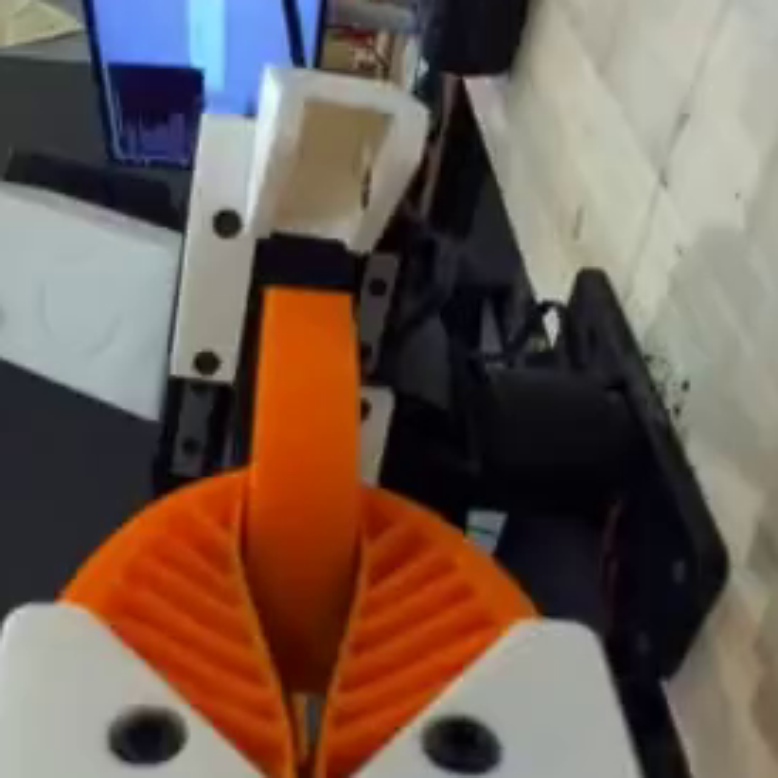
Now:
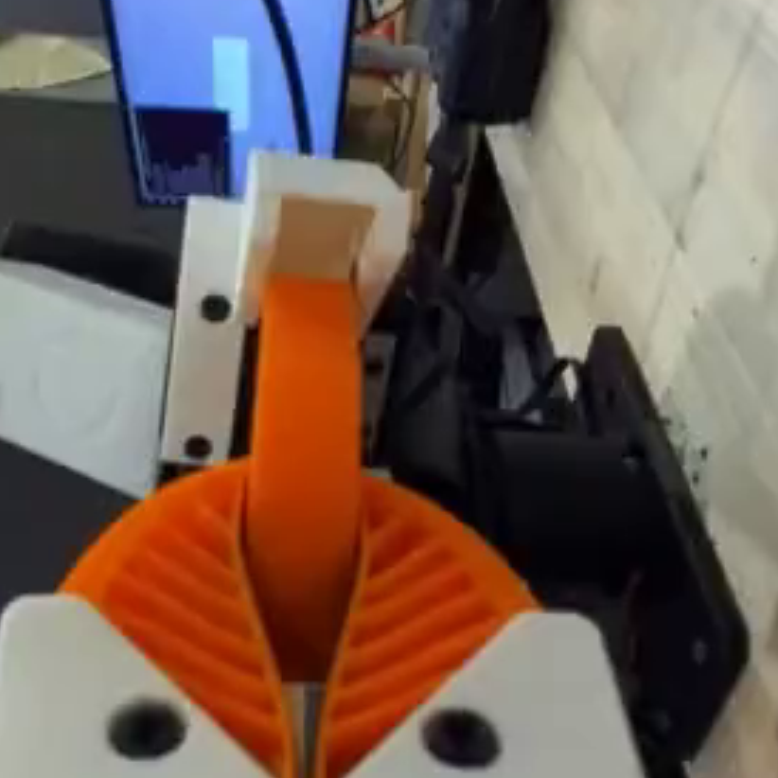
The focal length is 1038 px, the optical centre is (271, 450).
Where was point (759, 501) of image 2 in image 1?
[740, 426]
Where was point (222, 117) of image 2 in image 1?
[198, 76]
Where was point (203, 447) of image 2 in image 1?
[211, 362]
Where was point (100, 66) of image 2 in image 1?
[70, 25]
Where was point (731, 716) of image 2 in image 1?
[709, 633]
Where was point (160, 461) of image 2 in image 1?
[168, 377]
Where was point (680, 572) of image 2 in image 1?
[661, 498]
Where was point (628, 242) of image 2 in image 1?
[612, 185]
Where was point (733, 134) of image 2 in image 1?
[719, 73]
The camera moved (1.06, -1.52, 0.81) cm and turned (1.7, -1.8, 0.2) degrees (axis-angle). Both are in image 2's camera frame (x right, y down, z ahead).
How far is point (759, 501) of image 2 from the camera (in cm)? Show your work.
Match in image 1: (740, 426)
Lens distortion: small
With the camera's turn undone = (740, 426) rotated by (-1.7, 1.8, -0.2) degrees = (780, 455)
Disparity in y = 455 − 501 = -46 px
Pixels from centre = 455 − 450 = 5 px
Depth = (focal length × move down − pixels from centre × move ahead) / disparity = (1038 × (-1.52) − 5 × 0.81) / (-46) = (-1577.76 − 4.05) / (-46) = -1581.81 / (-46) = 34.4 cm
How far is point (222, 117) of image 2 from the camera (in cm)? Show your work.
Match in image 1: (198, 76)
Lens distortion: small
With the camera's turn undone = (198, 76) rotated by (-1.7, 1.8, -0.2) degrees = (230, 111)
Disparity in x = 230 − 222 = 8 px, too small to triangulate
Depth by eye ≈ 170.7 cm
